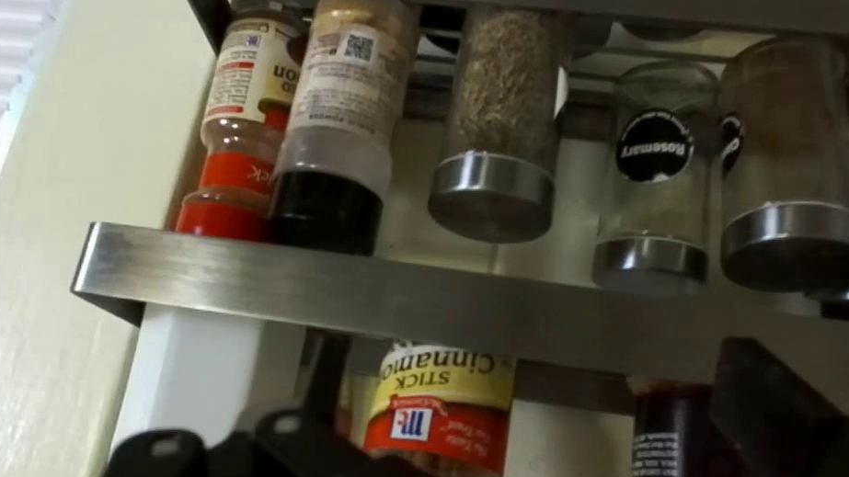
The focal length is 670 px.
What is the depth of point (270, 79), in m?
0.276
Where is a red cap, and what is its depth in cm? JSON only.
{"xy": [208, 219], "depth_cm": 25.8}
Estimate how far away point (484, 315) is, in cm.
20.8
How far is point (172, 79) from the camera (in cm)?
31.0
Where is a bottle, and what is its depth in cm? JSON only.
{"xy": [347, 110], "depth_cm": 24.8}
